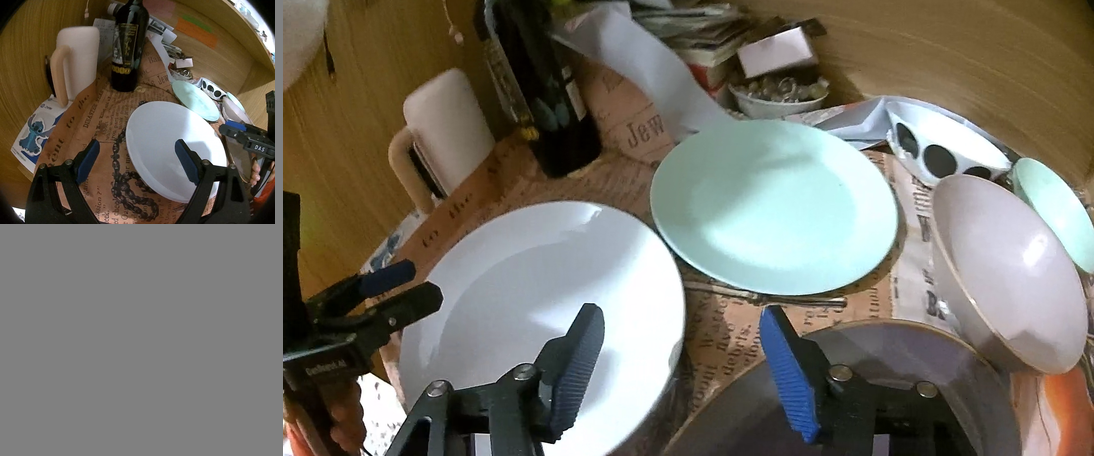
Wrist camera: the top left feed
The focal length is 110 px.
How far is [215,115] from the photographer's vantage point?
0.261 meters

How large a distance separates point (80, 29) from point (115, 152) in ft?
0.638

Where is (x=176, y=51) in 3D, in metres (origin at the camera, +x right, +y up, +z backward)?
(0.121, 0.183, -0.271)

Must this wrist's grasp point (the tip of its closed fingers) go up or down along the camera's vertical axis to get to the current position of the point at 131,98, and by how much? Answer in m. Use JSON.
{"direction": "up", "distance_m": 0.064}

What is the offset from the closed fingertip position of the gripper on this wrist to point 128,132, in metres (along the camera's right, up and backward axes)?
(-0.011, 0.009, -0.002)

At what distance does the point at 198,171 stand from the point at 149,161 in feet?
0.260

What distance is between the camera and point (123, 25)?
150mm

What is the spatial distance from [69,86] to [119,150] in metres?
0.140

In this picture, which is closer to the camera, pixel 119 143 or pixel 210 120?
pixel 119 143

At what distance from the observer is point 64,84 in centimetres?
12.4

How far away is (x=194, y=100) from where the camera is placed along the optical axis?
30.5 centimetres

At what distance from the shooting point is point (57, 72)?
0.100 m

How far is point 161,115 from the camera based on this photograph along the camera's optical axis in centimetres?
19.5

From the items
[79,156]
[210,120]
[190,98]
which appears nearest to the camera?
[79,156]

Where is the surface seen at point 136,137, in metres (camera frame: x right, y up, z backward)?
(-0.002, -0.035, -0.138)

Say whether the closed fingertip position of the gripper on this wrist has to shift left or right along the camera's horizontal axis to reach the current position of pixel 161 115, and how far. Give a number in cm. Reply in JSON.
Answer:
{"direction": "right", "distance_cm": 4.4}

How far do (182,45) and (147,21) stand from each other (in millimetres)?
258

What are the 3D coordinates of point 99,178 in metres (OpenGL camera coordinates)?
(-0.047, -0.082, -0.104)

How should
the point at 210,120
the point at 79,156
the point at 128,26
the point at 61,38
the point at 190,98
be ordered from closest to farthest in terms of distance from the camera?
the point at 79,156 < the point at 61,38 < the point at 128,26 < the point at 210,120 < the point at 190,98

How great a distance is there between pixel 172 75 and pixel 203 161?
344 millimetres

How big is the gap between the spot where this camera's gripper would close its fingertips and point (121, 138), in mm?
34

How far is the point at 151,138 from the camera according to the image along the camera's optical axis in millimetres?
159

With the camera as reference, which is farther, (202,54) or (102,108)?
(202,54)

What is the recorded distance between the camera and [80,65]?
0.144m

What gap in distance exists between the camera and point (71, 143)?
13.4 cm

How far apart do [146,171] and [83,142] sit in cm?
10.5

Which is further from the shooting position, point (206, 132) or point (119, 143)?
point (206, 132)
